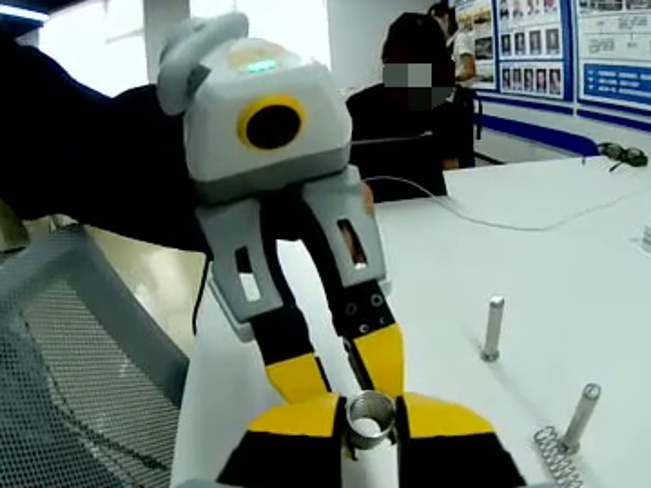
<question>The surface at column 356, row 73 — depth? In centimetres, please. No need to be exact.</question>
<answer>About 436 centimetres from the camera.</answer>
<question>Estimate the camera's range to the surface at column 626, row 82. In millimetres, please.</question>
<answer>1737 millimetres from the camera.</answer>
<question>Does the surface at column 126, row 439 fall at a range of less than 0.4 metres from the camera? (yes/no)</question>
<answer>Yes.</answer>
